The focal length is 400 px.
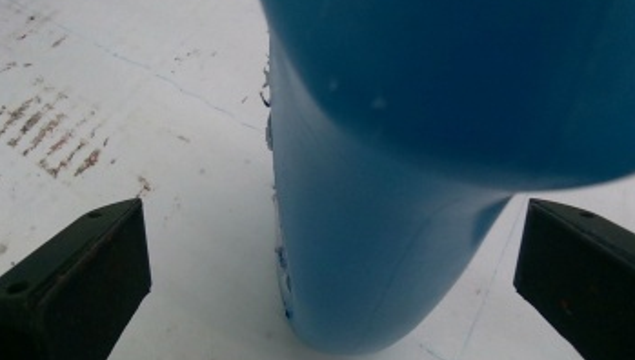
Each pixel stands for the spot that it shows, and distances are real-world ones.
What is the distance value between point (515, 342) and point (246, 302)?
0.107 metres

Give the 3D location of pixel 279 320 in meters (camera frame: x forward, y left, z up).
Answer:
(0.157, 0.016, -0.057)

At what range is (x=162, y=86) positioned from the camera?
0.216 meters

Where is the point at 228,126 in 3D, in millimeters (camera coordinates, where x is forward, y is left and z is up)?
(203, 46, 28)

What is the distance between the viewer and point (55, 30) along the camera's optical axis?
23.7cm

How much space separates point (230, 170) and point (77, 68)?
0.386 feet

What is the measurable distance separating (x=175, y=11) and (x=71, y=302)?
0.227m

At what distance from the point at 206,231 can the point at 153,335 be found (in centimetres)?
4.7

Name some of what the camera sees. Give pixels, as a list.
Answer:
- bottle (383,246)

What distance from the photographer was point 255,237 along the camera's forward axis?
0.174 m

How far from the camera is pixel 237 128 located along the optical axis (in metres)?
0.203

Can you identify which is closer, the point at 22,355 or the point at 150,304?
the point at 22,355

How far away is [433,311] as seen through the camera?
0.161m

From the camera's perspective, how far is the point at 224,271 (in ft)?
0.546

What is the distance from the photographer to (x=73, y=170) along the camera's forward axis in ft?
0.619

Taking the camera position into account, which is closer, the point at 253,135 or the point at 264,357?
the point at 264,357

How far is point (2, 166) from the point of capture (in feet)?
0.620

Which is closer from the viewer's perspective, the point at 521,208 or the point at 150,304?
the point at 150,304
